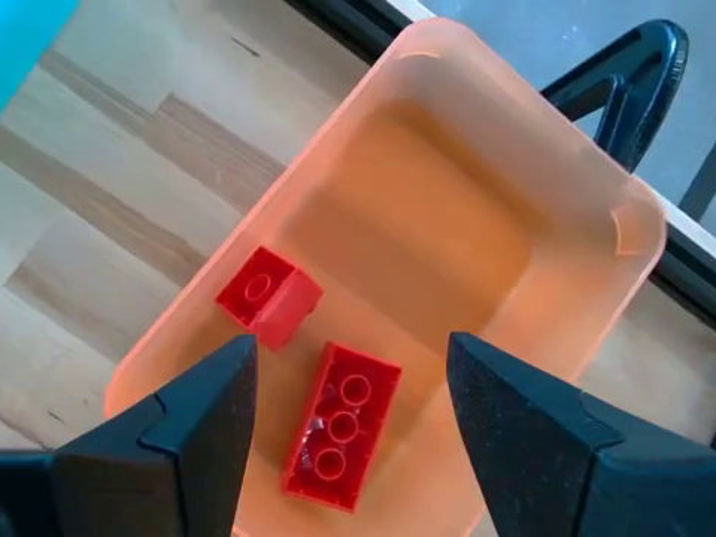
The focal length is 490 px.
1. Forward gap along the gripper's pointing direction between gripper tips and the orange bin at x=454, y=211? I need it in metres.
0.140 m
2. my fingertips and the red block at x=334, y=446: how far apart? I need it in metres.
0.111 m
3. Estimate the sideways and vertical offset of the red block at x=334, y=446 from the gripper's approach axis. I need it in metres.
Left by 0.001 m, then down by 0.086 m
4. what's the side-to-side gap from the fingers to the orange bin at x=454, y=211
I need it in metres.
Right by 0.059 m
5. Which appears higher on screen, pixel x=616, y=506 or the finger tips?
The finger tips
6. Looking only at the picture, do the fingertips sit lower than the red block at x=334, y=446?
No
